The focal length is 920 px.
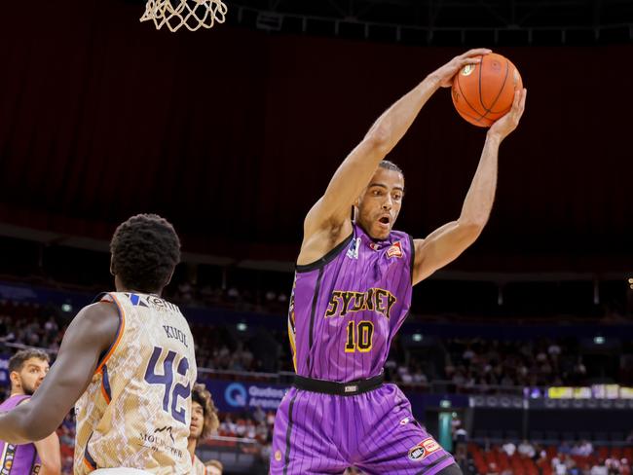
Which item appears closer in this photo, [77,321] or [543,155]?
[77,321]

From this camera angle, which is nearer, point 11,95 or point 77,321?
point 77,321

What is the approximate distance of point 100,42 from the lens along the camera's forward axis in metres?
24.9

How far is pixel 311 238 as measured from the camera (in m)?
4.54

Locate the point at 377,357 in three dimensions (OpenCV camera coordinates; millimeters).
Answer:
(299, 590, 4523)

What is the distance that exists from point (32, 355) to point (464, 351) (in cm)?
2443

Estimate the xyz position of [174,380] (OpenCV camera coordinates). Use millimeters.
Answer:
(-533, 537, 3471)

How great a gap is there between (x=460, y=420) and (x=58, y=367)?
82.0 feet

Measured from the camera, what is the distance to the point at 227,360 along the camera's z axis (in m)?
26.6

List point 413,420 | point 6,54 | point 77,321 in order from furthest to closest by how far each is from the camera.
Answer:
point 6,54, point 413,420, point 77,321

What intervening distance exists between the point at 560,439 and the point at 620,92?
10.2 meters

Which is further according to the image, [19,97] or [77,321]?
[19,97]

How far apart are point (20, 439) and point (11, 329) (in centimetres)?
2165

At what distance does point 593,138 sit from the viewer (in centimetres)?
2739

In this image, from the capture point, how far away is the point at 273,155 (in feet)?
90.3

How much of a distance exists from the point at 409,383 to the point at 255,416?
5327 millimetres

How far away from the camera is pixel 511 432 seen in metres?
26.4

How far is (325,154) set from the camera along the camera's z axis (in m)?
27.7

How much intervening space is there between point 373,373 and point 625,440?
22735mm

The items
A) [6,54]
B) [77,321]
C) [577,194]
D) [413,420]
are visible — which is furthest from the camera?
[577,194]

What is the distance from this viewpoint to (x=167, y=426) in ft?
11.2

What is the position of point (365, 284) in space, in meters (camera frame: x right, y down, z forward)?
(0.24, 0.23, 4.52)

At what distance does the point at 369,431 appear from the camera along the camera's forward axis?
432 centimetres
